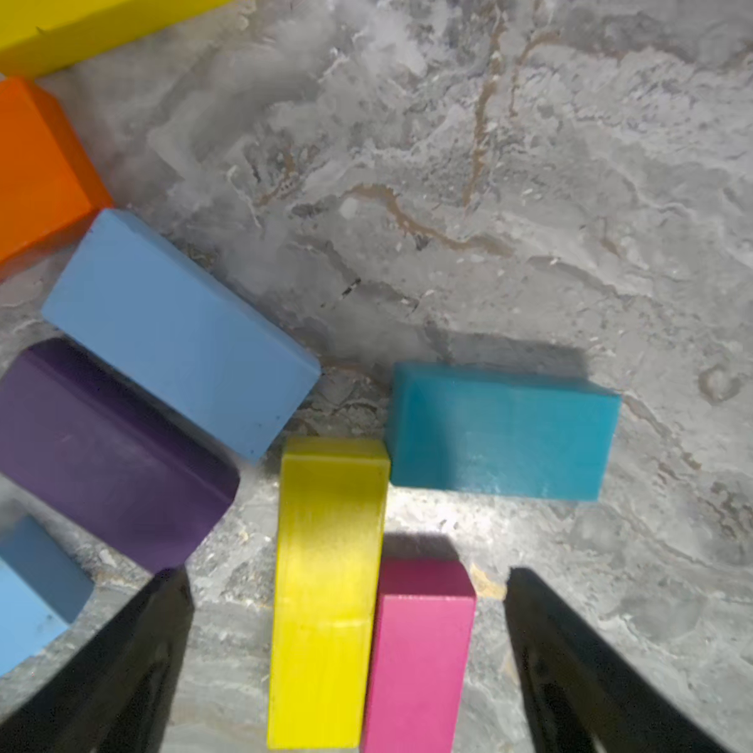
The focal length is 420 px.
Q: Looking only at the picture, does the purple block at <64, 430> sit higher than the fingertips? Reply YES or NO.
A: YES
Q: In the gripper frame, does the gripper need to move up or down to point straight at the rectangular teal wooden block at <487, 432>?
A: up
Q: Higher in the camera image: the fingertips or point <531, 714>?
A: the fingertips
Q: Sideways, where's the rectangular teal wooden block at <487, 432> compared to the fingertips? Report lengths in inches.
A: right 1.5in
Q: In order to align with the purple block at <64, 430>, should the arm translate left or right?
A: left
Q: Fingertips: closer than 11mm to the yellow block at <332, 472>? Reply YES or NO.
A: NO
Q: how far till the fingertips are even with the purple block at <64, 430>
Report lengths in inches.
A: 0.8in
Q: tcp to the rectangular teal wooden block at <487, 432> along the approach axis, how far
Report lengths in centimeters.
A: 2.8cm
